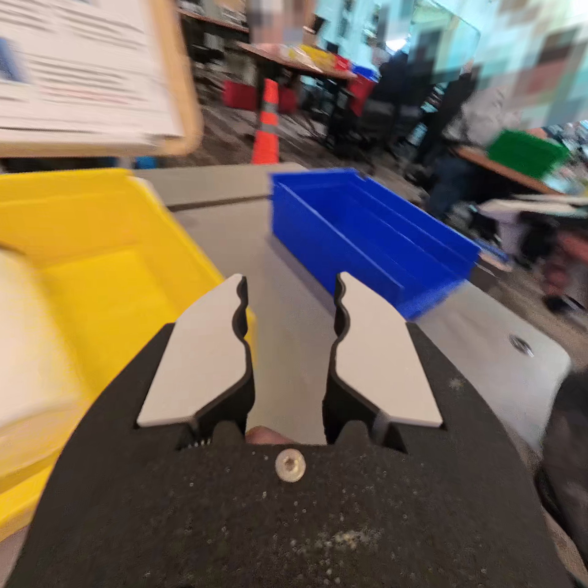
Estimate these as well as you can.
Q1. For this image, determine the depth of the grey table at [269, 282]. Use centimetres.
A1. 37.5cm.

Q2. Depth estimate for the blue bin at [366, 229], please. Use centimetres.
A2. 51.5cm.

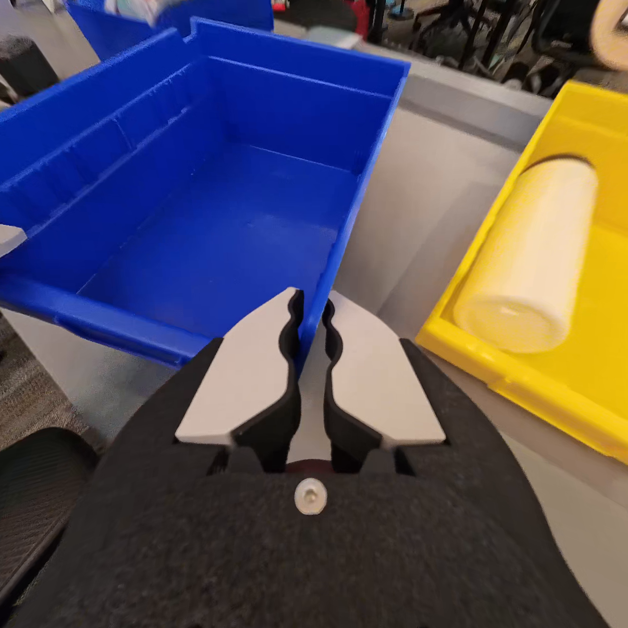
Q3. For this image, determine the depth of the white cylindrical bottle at [529, 251]. Use centimetres.
A3. 20.2cm.

Q4. Depth estimate for the yellow plastic bin at [509, 384], please. Use centimetres.
A4. 18.3cm.

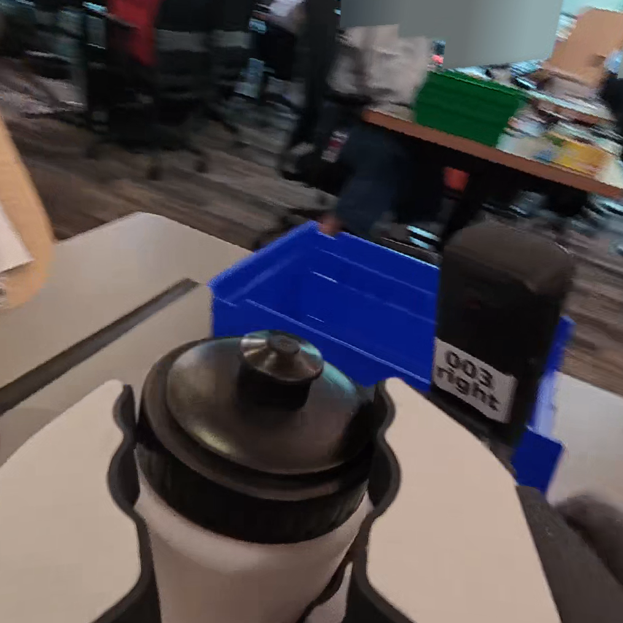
Q5. For this image, determine the depth of the lid at [254, 443]. Use centimetres.
A5. 10.7cm.

Q6. Depth estimate for the blue bin at [314, 303], please. Use centimetres.
A6. 59.3cm.

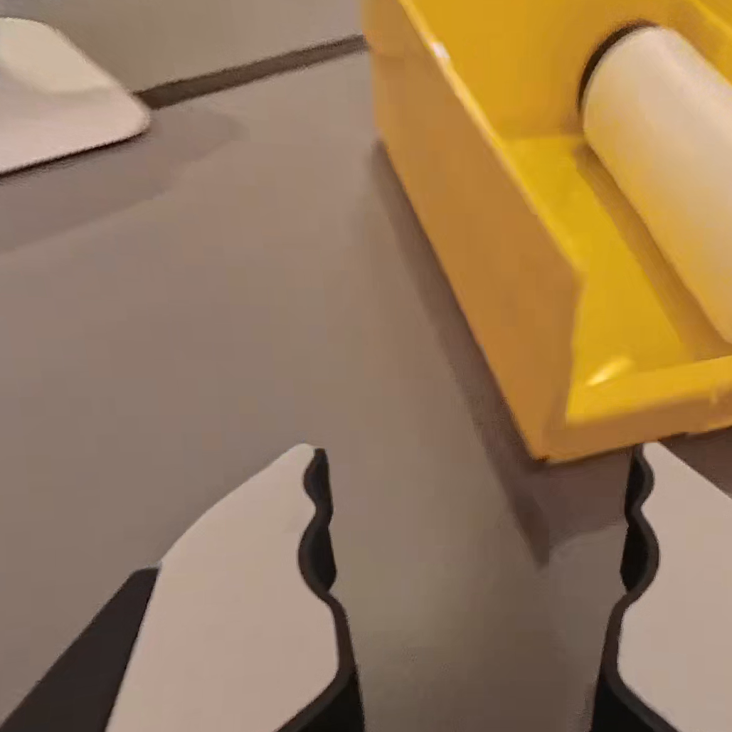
Q7. For this image, determine the depth of the surface at [569, 362]. Use centimetres.
A7. 17.4cm.

Q8. Depth estimate for the yellow bin at [467, 139], please. Use centimetres.
A8. 22.7cm.

